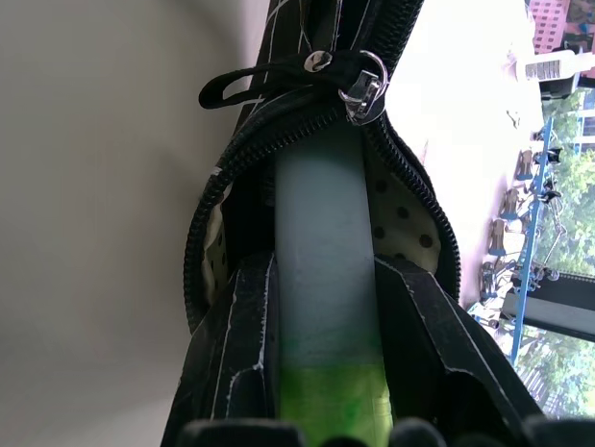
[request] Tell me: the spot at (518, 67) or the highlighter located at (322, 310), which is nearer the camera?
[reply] highlighter located at (322, 310)
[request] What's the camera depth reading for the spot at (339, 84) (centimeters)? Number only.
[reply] 8.2
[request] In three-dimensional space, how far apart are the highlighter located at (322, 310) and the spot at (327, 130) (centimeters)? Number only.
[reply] 4.3
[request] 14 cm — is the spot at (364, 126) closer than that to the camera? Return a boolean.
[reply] true
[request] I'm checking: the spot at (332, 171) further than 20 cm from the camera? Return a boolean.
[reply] false
